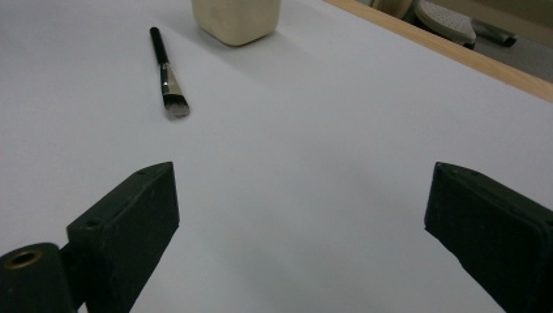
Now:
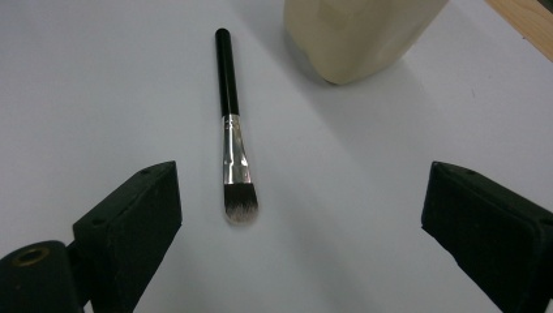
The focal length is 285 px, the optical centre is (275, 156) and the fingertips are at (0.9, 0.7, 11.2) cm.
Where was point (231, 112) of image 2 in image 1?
[164, 61]
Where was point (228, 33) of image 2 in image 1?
[158, 30]
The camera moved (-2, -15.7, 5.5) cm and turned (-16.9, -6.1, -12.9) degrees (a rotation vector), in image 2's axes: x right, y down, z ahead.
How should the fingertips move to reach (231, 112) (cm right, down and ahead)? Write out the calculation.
In image 1: (164, 61)
Lens distortion: small
Corrected for the turn = (164, 61) rotated by (16.9, 6.1, 12.9) degrees = (219, -64)
Parallax in y = -64 - 112 = -176 px
Pixels from centre = -64 - 156 = -220 px
Depth = (focal length * move down - pixels from centre * move ahead) / parallax = (285 * (-15.7) - (-220) * 5.5) / (-176) = (-4474.5 - (-1210)) / (-176) = -3264.5 / (-176) = 18.5 cm
Right of the camera = (x - centre x) * depth / focal length = (231 - 275) * 18.5 / 285 = -2.9 cm
Down from the camera = (y - centre y) * depth / focal length = (112 - 156) * 18.5 / 285 = -2.9 cm
Offset = (right, down, depth) - fingertips = (-2.9, -2.9, 18.5) - (0.9, 0.7, 11.2) = (-3.8, -3.6, 7.3) cm
Would closing now pinch that exact spot? no
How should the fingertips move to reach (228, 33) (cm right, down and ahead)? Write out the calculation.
In image 1: (158, 30)
Lens distortion: small
Corrected for the turn = (158, 30) rotated by (16.9, 6.1, 12.9) degrees = (218, -108)
Parallax in y = -108 - 33 = -141 px
Pixels from centre = -108 - 156 = -264 px
Depth = (focal length * move down - pixels from centre * move ahead) / parallax = (285 * (-15.7) - (-264) * 5.5) / (-141) = (-4474.5 - (-1452)) / (-141) = -3022.5 / (-141) = 21.4 cm
Right of the camera = (x - centre x) * depth / focal length = (228 - 275) * 21.4 / 285 = -3.5 cm
Down from the camera = (y - centre y) * depth / focal length = (33 - 156) * 21.4 / 285 = -9.2 cm
Offset = (right, down, depth) - fingertips = (-3.5, -9.2, 21.4) - (0.9, 0.7, 11.2) = (-4.4, -9.9, 10.2) cm
Would closing now pinch that exact spot? no
